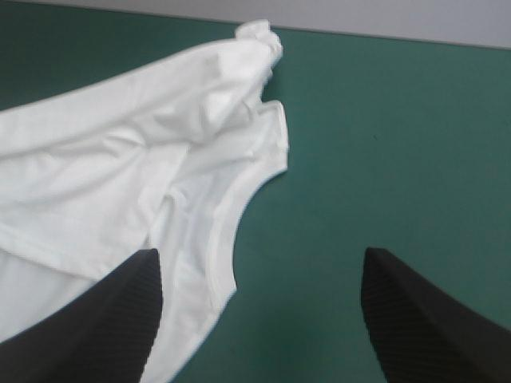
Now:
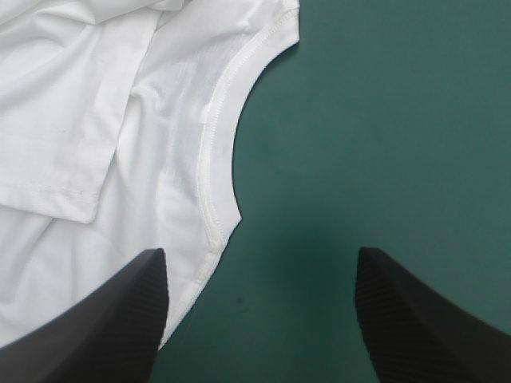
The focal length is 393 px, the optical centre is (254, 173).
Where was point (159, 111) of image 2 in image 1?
[184, 208]
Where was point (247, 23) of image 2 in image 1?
[251, 153]
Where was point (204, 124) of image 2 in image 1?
[215, 219]
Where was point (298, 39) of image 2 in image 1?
[286, 168]
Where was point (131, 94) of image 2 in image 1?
[165, 195]
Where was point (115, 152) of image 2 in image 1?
[148, 235]
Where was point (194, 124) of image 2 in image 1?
[208, 219]
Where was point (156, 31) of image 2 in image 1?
[187, 154]
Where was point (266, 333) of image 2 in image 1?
[249, 381]
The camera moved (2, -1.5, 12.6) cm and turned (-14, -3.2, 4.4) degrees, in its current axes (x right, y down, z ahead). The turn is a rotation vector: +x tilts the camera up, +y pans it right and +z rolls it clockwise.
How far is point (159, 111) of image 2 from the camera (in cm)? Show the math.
In image 1: (184, 208)
Lens distortion: small
Without the rotation = (184, 208) rotated by (14, 3.2, -4.4) degrees = (205, 116)
Parallax in x = 205 - 159 = 46 px
Pixels from centre = 205 - 254 = -49 px
Depth = (focal length * move right - pixels from centre * move ahead) / parallax = (393 * 2 - (-49) * 12.6) / 46 = (786 - (-617.4)) / 46 = 1403.4 / 46 = 30.5 cm
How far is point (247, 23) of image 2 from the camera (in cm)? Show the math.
In image 1: (251, 153)
Lens distortion: small
Without the rotation = (251, 153) rotated by (14, 3.2, -4.4) degrees = (268, 53)
Parallax in y = 53 - 23 = 30 px
Pixels from centre = 53 - 173 = -120 px
Depth = (focal length * move down - pixels from centre * move ahead) / parallax = (393 * (-1.5) - (-120) * 12.6) / 30 = (-589.5 - (-1512)) / 30 = 922.5 / 30 = 30.8 cm
